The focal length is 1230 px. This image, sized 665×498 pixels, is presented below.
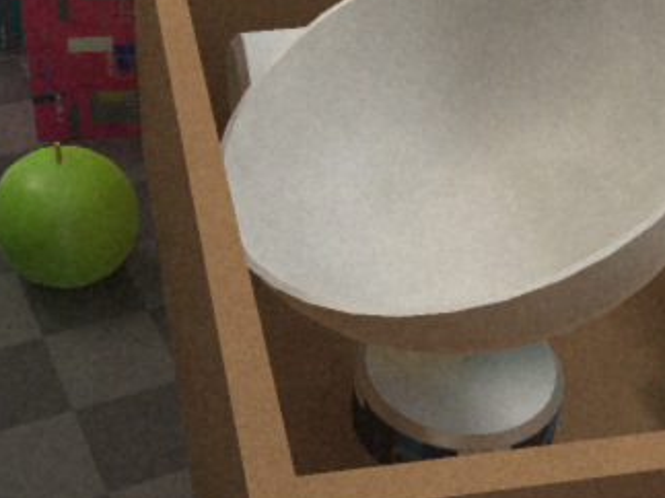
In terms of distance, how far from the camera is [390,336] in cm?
37.0

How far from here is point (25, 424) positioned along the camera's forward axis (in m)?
0.51

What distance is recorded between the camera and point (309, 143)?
47.6cm

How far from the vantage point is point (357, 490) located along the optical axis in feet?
0.89

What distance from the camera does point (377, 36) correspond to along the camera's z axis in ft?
1.59

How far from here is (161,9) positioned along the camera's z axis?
1.433ft

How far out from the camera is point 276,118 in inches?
18.44

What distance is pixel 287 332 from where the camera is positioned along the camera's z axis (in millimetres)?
554
